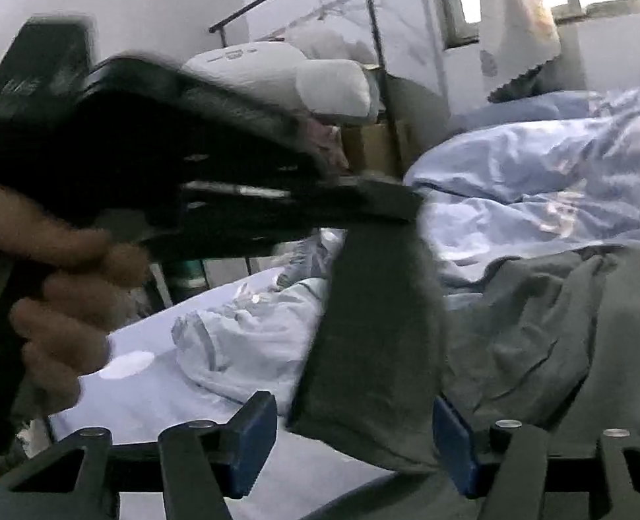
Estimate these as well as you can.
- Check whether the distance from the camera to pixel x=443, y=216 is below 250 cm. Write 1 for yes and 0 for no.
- 1
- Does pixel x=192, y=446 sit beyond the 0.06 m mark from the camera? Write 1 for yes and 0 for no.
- 1
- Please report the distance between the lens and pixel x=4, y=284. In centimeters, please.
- 15.4 cm.
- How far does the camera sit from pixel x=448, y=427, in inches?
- 4.3 in.
